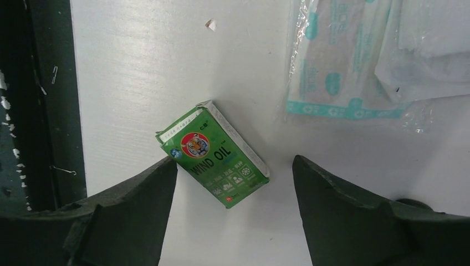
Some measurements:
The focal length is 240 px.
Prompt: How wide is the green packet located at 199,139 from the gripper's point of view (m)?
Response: ~0.035m

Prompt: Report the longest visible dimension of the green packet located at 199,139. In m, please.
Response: ~0.059m

